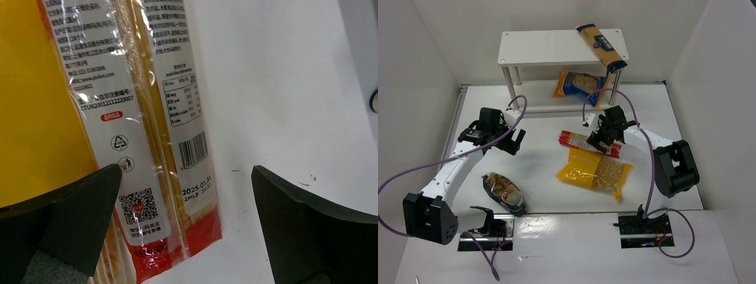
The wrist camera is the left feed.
Measure the gap from the fingertips to the yellow bag @ x=35, y=100. Give it in cm.
Approximately 9.8 cm
